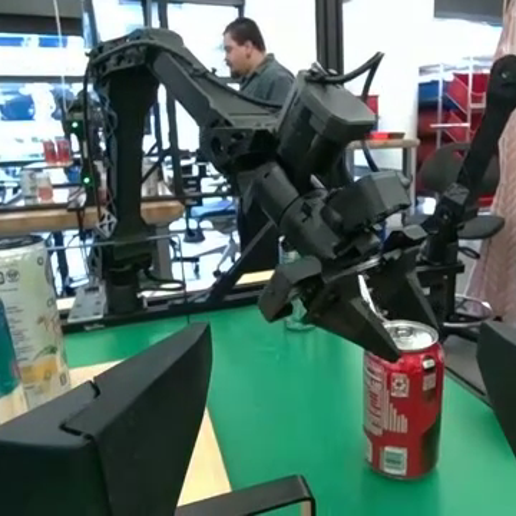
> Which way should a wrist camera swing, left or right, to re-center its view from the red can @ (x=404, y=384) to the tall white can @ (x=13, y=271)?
Left.
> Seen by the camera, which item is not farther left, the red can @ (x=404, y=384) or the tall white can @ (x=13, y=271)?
The red can.
